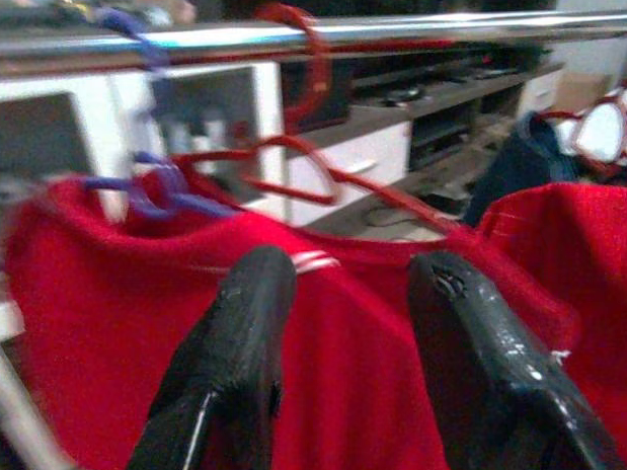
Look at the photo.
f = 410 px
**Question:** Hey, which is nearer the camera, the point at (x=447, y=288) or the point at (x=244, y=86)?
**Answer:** The point at (x=447, y=288).

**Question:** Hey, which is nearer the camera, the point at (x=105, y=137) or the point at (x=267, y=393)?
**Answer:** The point at (x=267, y=393).

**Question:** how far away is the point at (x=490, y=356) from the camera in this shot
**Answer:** About 6.1 centimeters.

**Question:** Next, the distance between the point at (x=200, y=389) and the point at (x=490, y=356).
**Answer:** About 4.3 centimeters.

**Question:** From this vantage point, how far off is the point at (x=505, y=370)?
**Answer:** About 5.9 centimeters.

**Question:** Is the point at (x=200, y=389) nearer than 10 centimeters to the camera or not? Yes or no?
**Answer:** Yes.

